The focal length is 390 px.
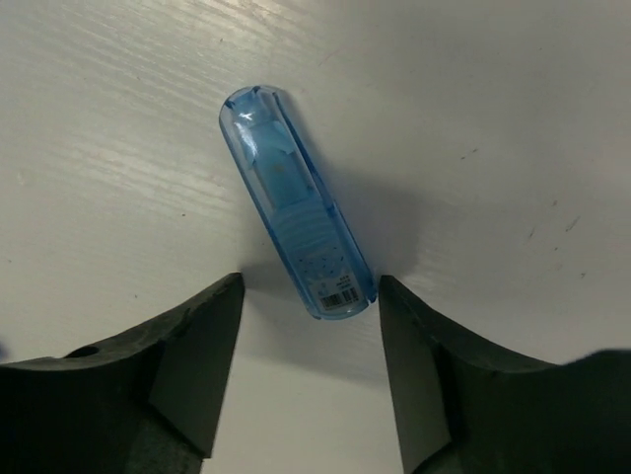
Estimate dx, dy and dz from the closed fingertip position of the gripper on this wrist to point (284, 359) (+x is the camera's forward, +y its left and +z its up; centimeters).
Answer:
(2.1, 1.2, -3.6)

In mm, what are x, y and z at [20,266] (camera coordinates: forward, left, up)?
(154, 123, -13)

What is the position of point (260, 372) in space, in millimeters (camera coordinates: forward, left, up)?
(175, 29, -63)

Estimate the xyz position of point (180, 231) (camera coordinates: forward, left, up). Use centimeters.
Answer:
(14.3, 5.3, 0.1)

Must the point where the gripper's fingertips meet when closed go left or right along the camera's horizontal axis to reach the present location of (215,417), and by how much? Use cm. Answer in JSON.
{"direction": "left", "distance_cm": 2.7}

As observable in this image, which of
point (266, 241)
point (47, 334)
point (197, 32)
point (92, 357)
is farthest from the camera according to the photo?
point (47, 334)

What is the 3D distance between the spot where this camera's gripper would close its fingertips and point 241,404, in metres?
0.080

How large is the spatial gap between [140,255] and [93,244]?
0.060ft

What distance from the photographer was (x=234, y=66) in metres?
0.115

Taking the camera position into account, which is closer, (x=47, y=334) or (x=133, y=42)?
(x=133, y=42)

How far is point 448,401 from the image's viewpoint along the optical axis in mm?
65

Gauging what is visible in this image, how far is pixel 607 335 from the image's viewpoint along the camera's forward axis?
0.505 feet

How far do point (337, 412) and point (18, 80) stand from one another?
0.591 feet

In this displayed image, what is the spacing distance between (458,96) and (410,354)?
0.076 meters

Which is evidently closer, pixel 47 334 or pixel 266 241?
pixel 266 241

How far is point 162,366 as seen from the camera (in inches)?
3.02

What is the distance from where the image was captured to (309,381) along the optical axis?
17.6 cm

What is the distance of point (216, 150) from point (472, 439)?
108 mm

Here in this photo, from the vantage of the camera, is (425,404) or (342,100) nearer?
(425,404)

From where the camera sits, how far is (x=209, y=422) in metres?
0.109

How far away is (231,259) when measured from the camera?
0.147m

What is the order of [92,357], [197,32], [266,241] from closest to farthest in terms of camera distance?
[92,357], [197,32], [266,241]

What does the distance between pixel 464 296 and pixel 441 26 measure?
0.310ft

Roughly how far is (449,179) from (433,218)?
0.015 metres

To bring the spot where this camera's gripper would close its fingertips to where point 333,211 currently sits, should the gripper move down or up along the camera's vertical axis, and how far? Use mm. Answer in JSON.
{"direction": "up", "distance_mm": 26}

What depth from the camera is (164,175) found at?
133 mm

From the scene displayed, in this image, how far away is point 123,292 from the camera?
0.158 meters
